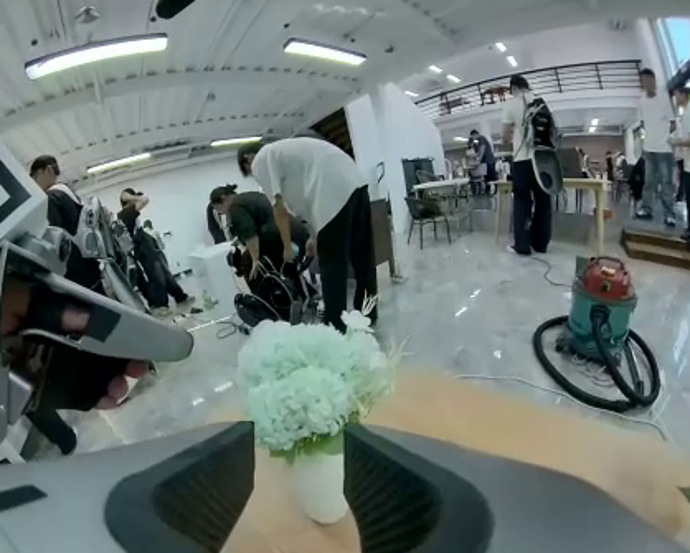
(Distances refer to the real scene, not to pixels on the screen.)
Q: How long would a straight line from pixel x=149, y=395 to pixel x=416, y=175 be?
A: 5.05m
Q: What depth would a depth sensor at the camera report for pixel x=426, y=279?
A: 2.29m
Q: closest to cam between pixel x=471, y=218 and the small white vase?
A: the small white vase
